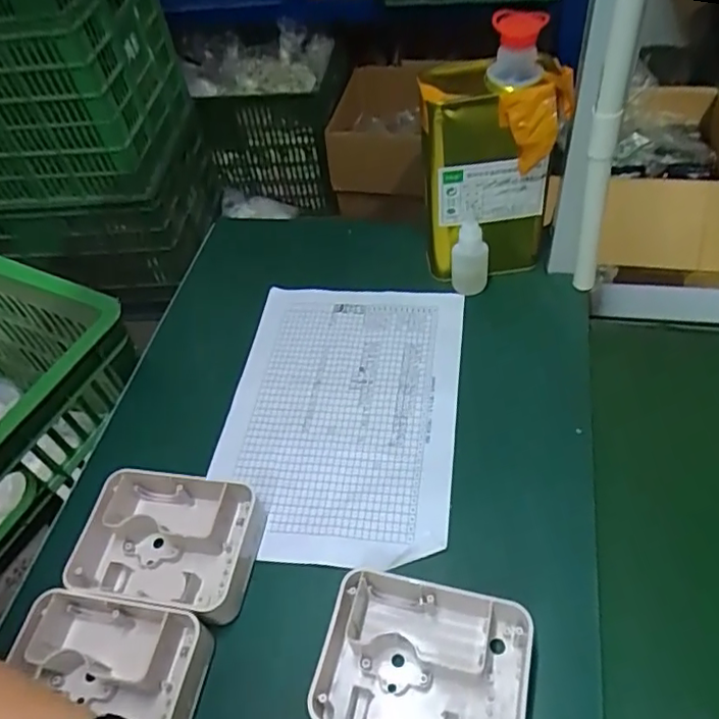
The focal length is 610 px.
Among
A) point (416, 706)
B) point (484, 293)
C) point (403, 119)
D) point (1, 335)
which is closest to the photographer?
point (416, 706)

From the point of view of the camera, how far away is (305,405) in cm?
56.2

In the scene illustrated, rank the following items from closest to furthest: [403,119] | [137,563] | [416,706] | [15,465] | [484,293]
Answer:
[416,706]
[137,563]
[15,465]
[484,293]
[403,119]

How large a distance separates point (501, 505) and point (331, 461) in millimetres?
146

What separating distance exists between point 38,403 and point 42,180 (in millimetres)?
1077

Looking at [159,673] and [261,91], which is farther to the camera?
[261,91]

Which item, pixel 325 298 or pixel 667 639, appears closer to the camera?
pixel 667 639

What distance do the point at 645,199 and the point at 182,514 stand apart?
1135mm

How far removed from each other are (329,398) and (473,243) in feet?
0.669

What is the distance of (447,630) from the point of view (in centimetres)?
42.6

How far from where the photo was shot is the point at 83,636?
45.2 cm

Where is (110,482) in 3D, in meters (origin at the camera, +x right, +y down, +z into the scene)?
(-0.198, 0.098, 0.483)

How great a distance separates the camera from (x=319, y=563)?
46.6cm

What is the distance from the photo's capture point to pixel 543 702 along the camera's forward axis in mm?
393

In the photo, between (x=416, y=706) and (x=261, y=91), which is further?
(x=261, y=91)

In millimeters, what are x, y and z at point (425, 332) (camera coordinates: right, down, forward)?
(66, -26, 603)

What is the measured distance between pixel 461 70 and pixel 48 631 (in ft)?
1.803

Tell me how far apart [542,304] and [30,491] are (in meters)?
0.510

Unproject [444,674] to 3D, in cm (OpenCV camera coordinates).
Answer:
(5.6, 20.9, 40.2)

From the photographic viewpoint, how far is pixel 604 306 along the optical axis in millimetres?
685

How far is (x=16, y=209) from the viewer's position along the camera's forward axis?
1465 millimetres

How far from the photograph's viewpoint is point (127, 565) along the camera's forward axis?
1.562ft

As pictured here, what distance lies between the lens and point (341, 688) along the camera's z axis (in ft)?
1.327
